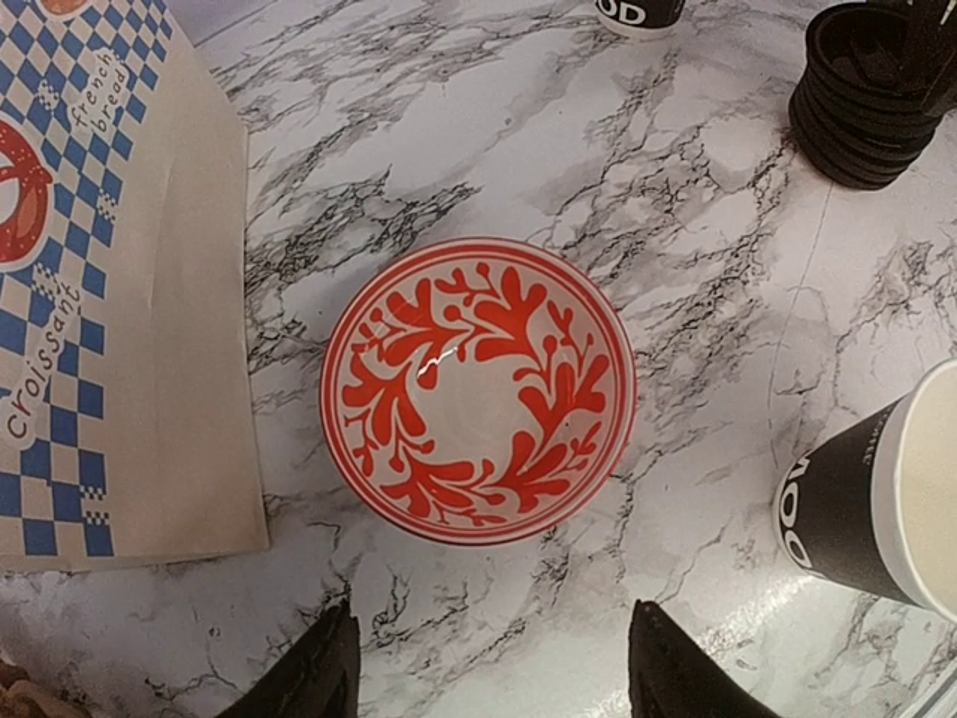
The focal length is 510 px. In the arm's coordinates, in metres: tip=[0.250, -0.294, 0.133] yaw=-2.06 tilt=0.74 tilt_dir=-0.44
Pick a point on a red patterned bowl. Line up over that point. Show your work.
Red patterned bowl: pixel (480, 388)
Going straight down, the gripper lands at: (508, 575)
Gap right in the picture ≈ -0.010 m
Gap up in the picture ≈ 0.083 m
Picture right, in the arm's axes = (cos(yaw), sin(yaw)) = (cos(-2.06), sin(-2.06)) = (-0.470, -0.883)
Picture up, in the arm's axes = (-sin(yaw), cos(yaw)) = (0.883, -0.470)
Move = gap right · picture right + gap up · picture up = -0.010 · (-0.470, -0.883) + 0.083 · (0.883, -0.470) = (0.078, -0.030) m
New position = tip + move = (0.250, -0.294) + (0.078, -0.030) = (0.328, -0.324) m
Length of the move = √(0.078² + (-0.030)²) = 0.084 m
Already lined up (within 0.02 m)? 0.084 ≥ 0.02, so no
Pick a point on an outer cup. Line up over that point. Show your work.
Outer cup: pixel (842, 527)
Going straight down, the gripper lands at: (508, 575)
Gap right in the picture ≈ 0.117 m
Gap up in the picture ≈ 0.011 m
Picture right, in the arm's axes = (cos(yaw), sin(yaw)) = (cos(-2.06), sin(-2.06)) = (-0.470, -0.883)
Picture up, in the arm's axes = (-sin(yaw), cos(yaw)) = (0.883, -0.470)
Move = gap right · picture right + gap up · picture up = 0.117 · (-0.470, -0.883) + 0.011 · (0.883, -0.470) = (-0.045, -0.108) m
New position = tip + move = (0.250, -0.294) + (-0.045, -0.108) = (0.205, -0.402) m
Length of the move = √((-0.045)² + (-0.108)²) = 0.117 m
Already lined up (within 0.02 m)? 0.117 ≥ 0.02, so no
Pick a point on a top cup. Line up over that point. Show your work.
Top cup: pixel (633, 18)
Going straight down, the gripper lands at: (508, 575)
Gap right in the picture ≈ 0.100 m
Gap up in the picture ≈ 0.343 m
Picture right, in the arm's axes = (cos(yaw), sin(yaw)) = (cos(-2.06), sin(-2.06)) = (-0.470, -0.883)
Picture up, in the arm's axes = (-sin(yaw), cos(yaw)) = (0.883, -0.470)
Move = gap right · picture right + gap up · picture up = 0.100 · (-0.470, -0.883) + 0.343 · (0.883, -0.470) = (0.256, -0.250) m
New position = tip + move = (0.250, -0.294) + (0.256, -0.250) = (0.506, -0.544) m
Length of the move = √(0.256² + (-0.250)²) = 0.358 m
Already lined up (within 0.02 m)? 0.358 ≥ 0.02, so no
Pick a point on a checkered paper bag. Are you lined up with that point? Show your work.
Checkered paper bag: pixel (127, 445)
Going straight down, the gripper lands at: (508, 575)
Gap right in the picture ≈ -0.128 m
Gap up in the picture ≈ 0.043 m
Picture right, in the arm's axes = (cos(yaw), sin(yaw)) = (cos(-2.06), sin(-2.06)) = (-0.470, -0.883)
Picture up, in the arm's axes = (-sin(yaw), cos(yaw)) = (0.883, -0.470)
Move = gap right · picture right + gap up · picture up = -0.128 · (-0.470, -0.883) + 0.043 · (0.883, -0.470) = (0.098, 0.093) m
New position = tip + move = (0.250, -0.294) + (0.098, 0.093) = (0.348, -0.201) m
Length of the move = √(0.098² + 0.093²) = 0.135 m
Lined up (within 0.02 m)? 0.135 ≥ 0.02, so no
